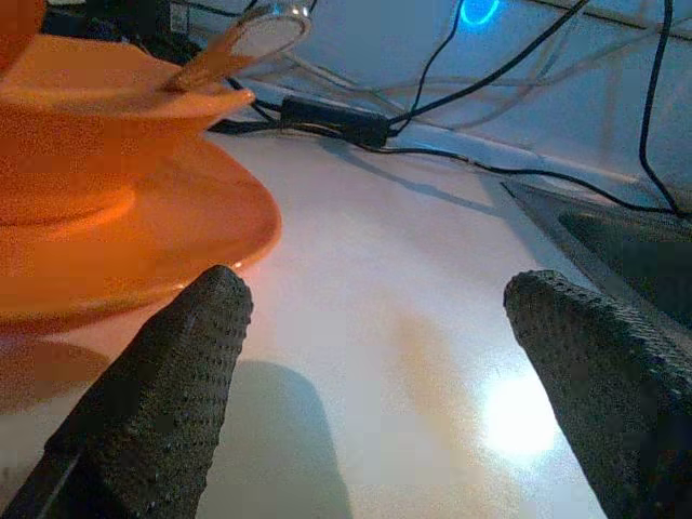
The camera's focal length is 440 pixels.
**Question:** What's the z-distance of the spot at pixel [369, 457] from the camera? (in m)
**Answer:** 0.125

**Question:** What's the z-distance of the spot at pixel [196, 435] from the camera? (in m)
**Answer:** 0.070

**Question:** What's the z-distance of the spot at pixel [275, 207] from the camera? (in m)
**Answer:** 0.217

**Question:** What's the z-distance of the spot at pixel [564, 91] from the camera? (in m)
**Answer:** 0.524

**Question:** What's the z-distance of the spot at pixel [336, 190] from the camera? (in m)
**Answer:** 0.336

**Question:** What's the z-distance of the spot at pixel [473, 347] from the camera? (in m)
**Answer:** 0.185

